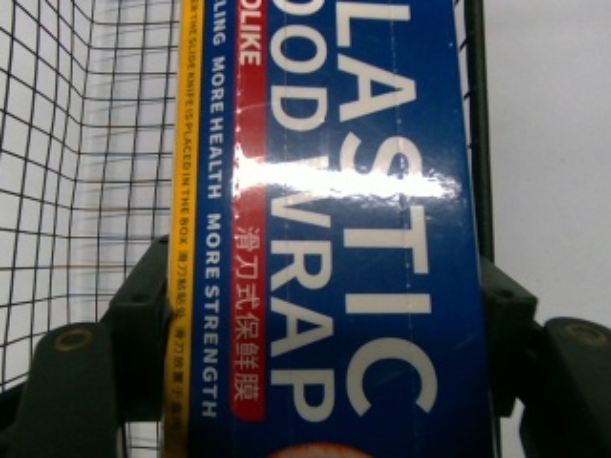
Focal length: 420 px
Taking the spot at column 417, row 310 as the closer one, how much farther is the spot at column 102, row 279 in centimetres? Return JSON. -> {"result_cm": 10.9}
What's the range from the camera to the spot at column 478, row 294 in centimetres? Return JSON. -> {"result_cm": 7.5}
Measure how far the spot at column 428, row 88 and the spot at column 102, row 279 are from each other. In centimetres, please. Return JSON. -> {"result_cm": 16.3}
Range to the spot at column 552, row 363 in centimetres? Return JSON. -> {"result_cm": 6.7}
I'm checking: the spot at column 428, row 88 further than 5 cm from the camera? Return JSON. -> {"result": true}
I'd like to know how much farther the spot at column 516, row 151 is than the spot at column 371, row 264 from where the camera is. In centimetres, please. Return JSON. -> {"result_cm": 10.4}
